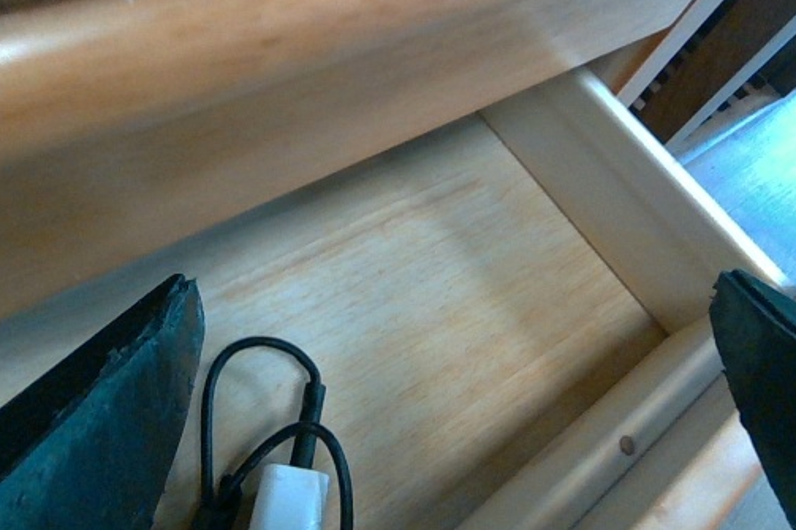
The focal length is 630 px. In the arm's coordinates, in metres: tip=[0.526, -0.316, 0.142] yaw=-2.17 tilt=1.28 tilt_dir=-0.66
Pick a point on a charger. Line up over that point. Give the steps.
Charger: pixel (284, 507)
Going straight down, the gripper lands at: (316, 523)
Offset right in the picture ≈ -0.011 m
Offset up in the picture ≈ 0.003 m
Picture right, in the arm's axes = (cos(yaw), sin(yaw)) = (cos(-2.17), sin(-2.17)) = (-0.564, -0.826)
Picture up, in the arm's axes = (-sin(yaw), cos(yaw)) = (0.826, -0.564)
Move = offset right · picture right + offset up · picture up = -0.011 · (-0.564, -0.826) + 0.003 · (0.826, -0.564) = (0.009, 0.007) m
Goal = tip + move = (0.526, -0.316) + (0.009, 0.007) = (0.535, -0.309) m
Distance to move = √(0.009² + 0.007²) = 0.011 m
Lined up to begin with (within 0.02 m)? 0.011 < 0.02, so yes
